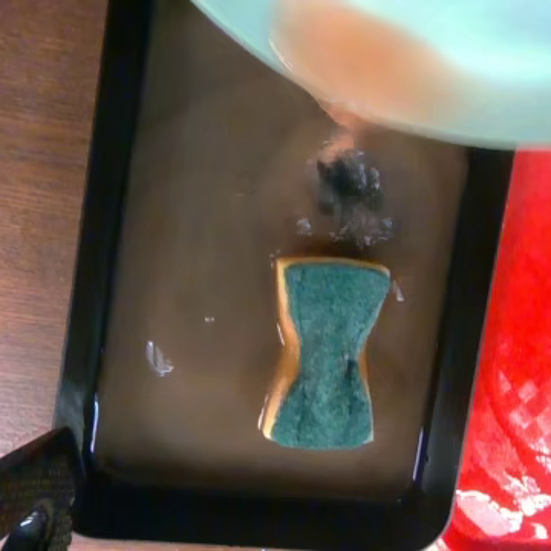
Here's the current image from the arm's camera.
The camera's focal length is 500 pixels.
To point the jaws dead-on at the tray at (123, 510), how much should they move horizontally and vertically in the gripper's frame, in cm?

Left: 9.9cm, then down: 12.9cm.

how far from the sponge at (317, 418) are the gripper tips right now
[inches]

6.2in.

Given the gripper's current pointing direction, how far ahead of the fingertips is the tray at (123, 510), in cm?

8.9cm.

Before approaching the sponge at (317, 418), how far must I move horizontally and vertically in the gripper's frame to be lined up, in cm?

Left: 0.8cm, then down: 10.1cm.

